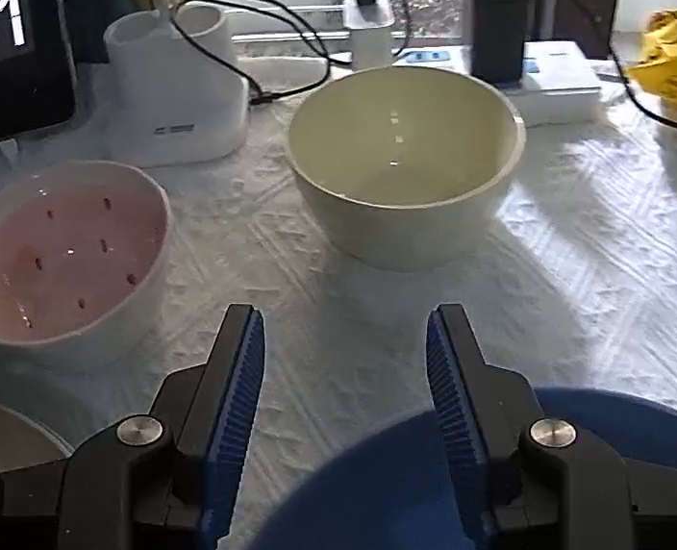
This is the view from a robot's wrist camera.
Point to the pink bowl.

(64, 258)

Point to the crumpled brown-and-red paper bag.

Not in frame

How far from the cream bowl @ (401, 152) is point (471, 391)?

25.8 centimeters

